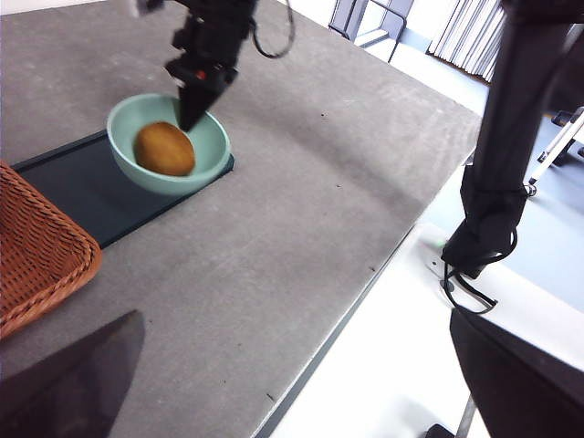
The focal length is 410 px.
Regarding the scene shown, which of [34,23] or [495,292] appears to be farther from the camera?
[34,23]

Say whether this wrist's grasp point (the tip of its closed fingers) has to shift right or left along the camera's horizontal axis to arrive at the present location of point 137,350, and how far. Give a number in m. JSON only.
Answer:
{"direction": "left", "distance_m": 0.047}

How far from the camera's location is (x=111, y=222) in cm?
48.8

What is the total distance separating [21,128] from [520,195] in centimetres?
64.2

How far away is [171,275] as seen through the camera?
1.526 ft

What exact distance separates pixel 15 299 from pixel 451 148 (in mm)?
757

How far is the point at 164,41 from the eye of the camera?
2.716 feet

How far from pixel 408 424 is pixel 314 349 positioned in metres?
0.12

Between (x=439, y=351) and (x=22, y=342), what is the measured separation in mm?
432

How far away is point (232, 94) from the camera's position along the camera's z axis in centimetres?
76.0

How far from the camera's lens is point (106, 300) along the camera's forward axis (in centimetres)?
42.5

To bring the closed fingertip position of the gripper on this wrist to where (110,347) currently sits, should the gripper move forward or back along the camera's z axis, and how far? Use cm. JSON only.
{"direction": "back", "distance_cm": 2.0}

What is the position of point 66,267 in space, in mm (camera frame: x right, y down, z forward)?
(-226, 47, 404)

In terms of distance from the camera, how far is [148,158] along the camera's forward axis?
518 millimetres

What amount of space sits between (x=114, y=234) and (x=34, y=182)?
0.13 m

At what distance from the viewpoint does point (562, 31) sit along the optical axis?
382 millimetres

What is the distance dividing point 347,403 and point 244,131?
45.0 centimetres

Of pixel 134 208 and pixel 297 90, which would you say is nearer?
pixel 134 208

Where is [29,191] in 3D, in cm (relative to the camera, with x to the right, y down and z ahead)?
(-26.7, -2.8, 41.2)

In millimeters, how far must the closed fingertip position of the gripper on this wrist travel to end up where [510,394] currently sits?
56

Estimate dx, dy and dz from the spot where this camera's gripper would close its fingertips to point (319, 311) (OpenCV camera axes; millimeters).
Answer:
(23, 77, 360)

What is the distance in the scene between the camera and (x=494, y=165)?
476 mm

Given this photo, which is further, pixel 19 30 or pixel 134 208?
pixel 19 30

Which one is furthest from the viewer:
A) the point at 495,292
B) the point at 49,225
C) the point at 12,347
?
the point at 495,292

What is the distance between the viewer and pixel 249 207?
570mm

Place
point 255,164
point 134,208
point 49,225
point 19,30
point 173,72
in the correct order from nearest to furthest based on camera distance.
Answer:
point 49,225
point 173,72
point 134,208
point 255,164
point 19,30

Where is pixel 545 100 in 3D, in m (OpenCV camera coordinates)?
(0.250, -0.121, 0.423)
